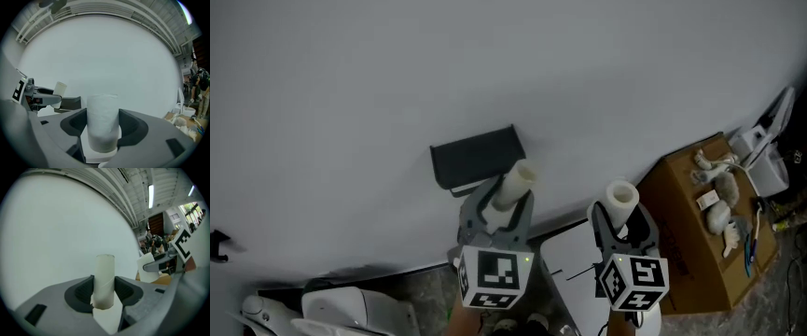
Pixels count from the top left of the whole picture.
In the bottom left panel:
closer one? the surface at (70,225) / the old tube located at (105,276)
The old tube located at (105,276)
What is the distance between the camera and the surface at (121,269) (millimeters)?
440 mm
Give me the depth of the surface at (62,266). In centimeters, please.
14.7 cm
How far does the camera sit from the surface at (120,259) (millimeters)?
477 mm
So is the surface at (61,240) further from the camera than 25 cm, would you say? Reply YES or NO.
NO
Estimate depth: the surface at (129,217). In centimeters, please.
189.2 cm
